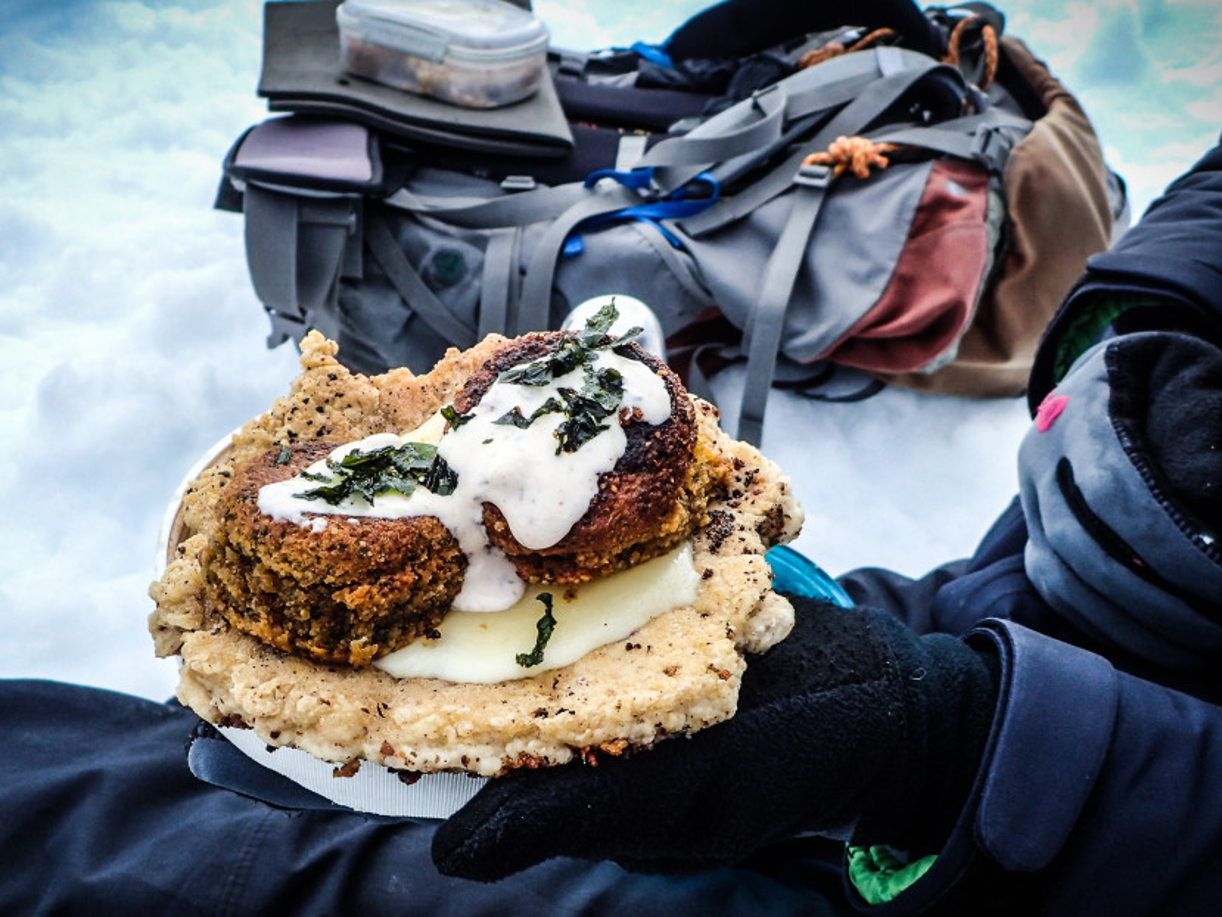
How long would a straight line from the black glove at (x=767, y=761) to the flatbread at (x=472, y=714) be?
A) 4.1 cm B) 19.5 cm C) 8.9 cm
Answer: C
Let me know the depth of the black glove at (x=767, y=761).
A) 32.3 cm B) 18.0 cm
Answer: A
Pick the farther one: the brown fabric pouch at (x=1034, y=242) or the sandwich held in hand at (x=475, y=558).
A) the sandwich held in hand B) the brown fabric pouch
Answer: B
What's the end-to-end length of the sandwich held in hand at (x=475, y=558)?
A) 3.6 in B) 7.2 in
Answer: B
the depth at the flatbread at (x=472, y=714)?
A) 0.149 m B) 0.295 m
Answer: B
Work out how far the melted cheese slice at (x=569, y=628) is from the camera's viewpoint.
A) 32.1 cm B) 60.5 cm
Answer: A
